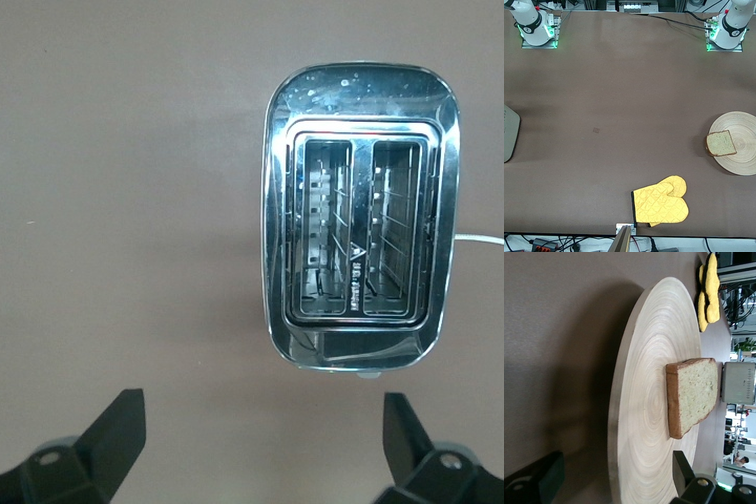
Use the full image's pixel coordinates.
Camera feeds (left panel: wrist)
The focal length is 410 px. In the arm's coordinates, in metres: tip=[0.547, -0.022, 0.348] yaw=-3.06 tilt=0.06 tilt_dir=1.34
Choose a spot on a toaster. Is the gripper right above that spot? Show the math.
Toaster: at (361, 257)
Where the gripper would land: (283, 290)
Gap right in the image ≈ 0.062 m
Gap up in the image ≈ 0.027 m
Image right, in the arm's axes = (cos(yaw), sin(yaw)) = (cos(-3.06), sin(-3.06)) = (-0.997, -0.082)
Image up, in the arm's axes = (-sin(yaw), cos(yaw)) = (0.082, -0.997)
Move = gap right × image right + gap up × image up = 0.062 × (-0.997, -0.082) + 0.027 × (0.082, -0.997) = (-0.060, -0.032) m
Goal = tip + move = (0.547, -0.022) + (-0.060, -0.032) = (0.487, -0.054) m
Length of the move = √((-0.060)² + (-0.032)²) = 0.068 m
Lined up (within 0.02 m)? 0.068 ≥ 0.02, so no
